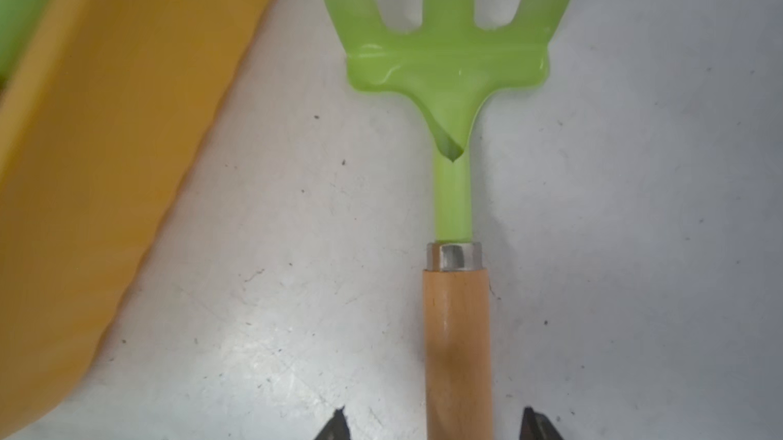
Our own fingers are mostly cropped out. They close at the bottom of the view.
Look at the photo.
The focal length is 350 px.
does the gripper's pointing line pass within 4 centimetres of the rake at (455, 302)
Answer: Yep.
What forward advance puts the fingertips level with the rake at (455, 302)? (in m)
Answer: 0.027 metres.
